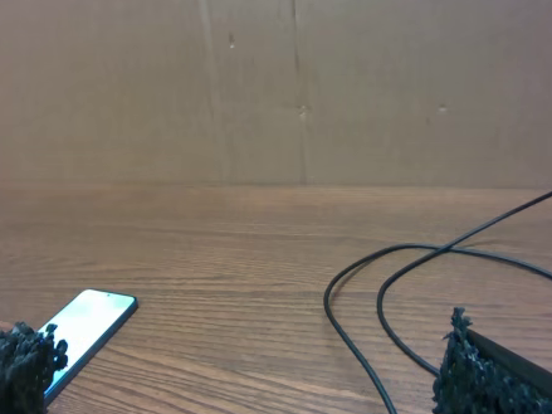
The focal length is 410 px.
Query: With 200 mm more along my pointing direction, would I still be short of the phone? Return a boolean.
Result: True
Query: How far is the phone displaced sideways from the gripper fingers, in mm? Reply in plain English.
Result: Something like 164 mm to the left.
